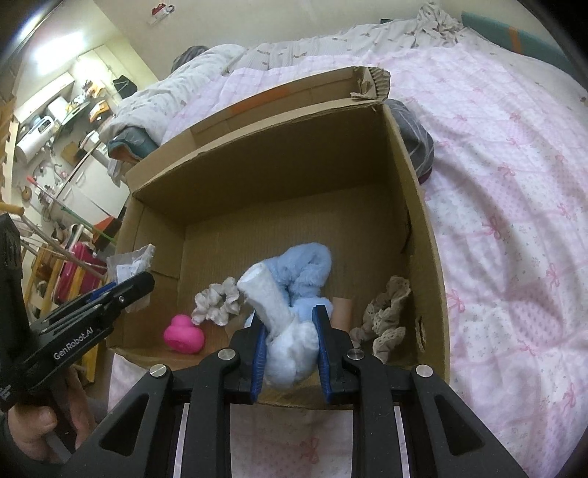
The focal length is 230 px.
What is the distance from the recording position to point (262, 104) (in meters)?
0.285

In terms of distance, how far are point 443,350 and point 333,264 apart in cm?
13.8

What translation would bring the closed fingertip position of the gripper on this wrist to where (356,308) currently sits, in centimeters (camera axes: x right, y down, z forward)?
(5.4, 0.9, 5.5)

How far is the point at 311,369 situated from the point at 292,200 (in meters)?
0.191

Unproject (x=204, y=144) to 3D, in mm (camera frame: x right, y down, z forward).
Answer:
(-151, -190, 334)

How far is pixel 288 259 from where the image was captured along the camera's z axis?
0.186m

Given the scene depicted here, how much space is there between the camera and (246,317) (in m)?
0.218

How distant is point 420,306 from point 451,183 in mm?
174

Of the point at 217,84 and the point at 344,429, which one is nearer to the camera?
the point at 344,429

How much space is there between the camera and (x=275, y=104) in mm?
282

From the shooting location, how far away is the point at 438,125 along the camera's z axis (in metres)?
0.232

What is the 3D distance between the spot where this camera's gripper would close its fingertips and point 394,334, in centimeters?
7.2

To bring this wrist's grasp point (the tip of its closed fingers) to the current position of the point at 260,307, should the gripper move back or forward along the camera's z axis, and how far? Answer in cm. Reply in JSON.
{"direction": "back", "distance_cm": 3.7}

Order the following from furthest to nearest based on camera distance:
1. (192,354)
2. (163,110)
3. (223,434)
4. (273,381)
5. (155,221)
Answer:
(163,110) → (155,221) → (192,354) → (273,381) → (223,434)

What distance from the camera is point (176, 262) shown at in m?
0.278

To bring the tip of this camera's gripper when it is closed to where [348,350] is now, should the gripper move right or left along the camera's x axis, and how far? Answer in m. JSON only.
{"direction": "right", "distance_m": 0.021}

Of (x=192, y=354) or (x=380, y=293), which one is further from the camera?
(x=192, y=354)

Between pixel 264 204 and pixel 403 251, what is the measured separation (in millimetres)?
160

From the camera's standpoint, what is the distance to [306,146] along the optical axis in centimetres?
17.0

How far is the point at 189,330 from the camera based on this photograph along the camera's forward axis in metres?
0.212

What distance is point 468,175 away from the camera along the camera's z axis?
187 millimetres

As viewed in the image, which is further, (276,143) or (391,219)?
(391,219)

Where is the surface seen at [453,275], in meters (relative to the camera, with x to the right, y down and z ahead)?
(0.147, 0.019, 0.168)

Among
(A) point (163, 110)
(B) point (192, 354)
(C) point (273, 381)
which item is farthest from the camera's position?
(A) point (163, 110)

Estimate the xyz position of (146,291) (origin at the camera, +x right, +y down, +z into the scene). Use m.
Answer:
(-0.120, 0.030, 0.157)

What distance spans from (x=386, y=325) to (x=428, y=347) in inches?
1.84

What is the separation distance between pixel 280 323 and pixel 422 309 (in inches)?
3.44
